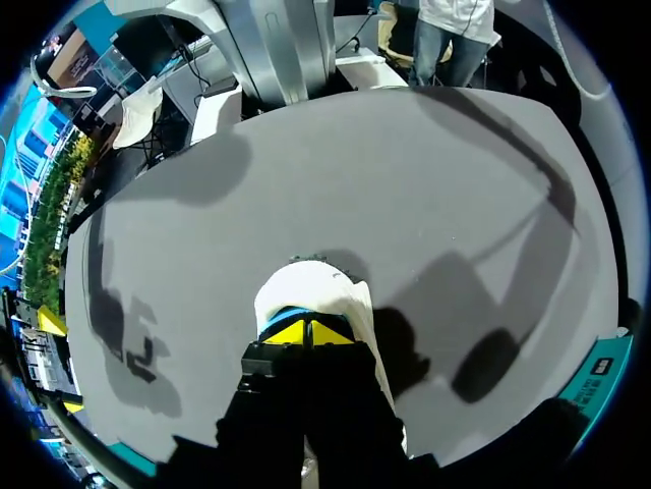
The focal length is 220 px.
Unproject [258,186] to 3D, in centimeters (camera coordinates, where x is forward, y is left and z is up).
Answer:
(26.1, 7.6, 7.2)

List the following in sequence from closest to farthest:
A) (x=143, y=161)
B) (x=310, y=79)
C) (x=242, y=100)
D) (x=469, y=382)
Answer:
(x=469, y=382), (x=310, y=79), (x=242, y=100), (x=143, y=161)

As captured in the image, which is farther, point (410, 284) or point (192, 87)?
point (192, 87)

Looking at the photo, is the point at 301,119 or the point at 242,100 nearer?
the point at 301,119

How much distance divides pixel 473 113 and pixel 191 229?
49.9 centimetres

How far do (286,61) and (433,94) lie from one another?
389 mm

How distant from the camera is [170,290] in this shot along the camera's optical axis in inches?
9.44

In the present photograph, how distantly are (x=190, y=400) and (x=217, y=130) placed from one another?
75.8cm

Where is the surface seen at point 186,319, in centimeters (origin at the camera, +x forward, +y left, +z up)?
(22.5, 16.8, -9.6)

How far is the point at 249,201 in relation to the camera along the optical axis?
0.844ft

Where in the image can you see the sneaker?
(310, 287)

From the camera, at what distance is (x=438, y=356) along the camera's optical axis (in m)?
0.178

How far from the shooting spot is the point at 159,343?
220 mm

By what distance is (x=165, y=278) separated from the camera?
0.246 meters

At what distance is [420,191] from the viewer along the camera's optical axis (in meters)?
0.231

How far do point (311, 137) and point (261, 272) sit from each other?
192 mm

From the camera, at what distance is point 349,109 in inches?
11.07

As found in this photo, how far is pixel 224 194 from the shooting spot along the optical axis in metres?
0.267
